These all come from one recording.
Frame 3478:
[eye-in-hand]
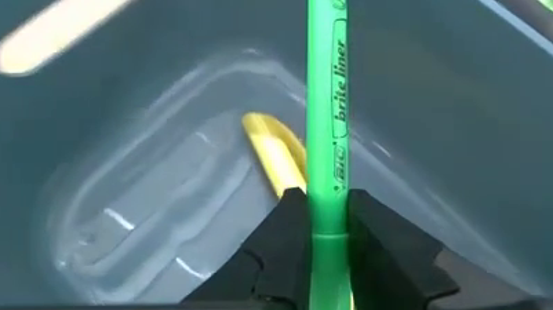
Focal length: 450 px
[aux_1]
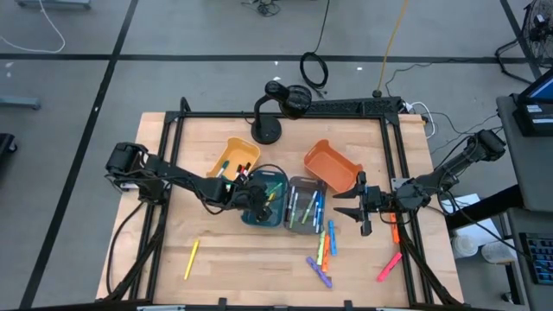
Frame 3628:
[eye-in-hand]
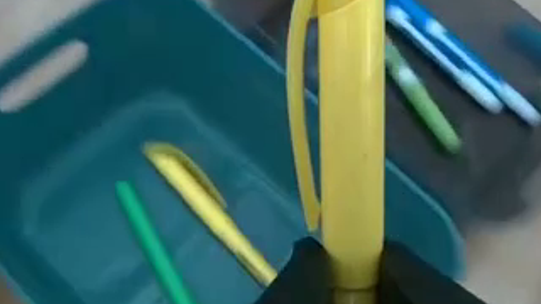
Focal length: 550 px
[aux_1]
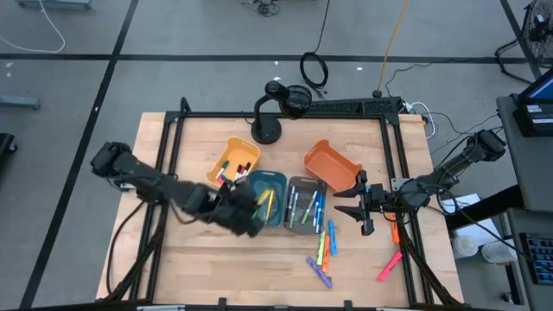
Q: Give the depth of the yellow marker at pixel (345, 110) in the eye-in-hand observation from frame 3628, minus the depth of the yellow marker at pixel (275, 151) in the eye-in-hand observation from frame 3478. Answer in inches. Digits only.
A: -2.8
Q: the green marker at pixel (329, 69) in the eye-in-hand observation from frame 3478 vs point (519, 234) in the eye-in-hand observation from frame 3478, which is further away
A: point (519, 234) in the eye-in-hand observation from frame 3478
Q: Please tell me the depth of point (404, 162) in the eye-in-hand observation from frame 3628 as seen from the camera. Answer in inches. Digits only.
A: 12.4
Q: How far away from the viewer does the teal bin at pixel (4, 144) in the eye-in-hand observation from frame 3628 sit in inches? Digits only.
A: 10.1
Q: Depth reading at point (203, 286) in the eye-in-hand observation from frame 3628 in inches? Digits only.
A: 11.0
